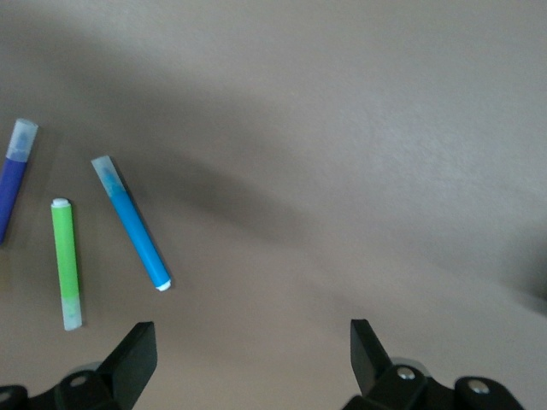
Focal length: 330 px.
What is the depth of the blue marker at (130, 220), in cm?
29.2
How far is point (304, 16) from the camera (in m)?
0.255
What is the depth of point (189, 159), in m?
0.287
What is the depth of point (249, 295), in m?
0.314
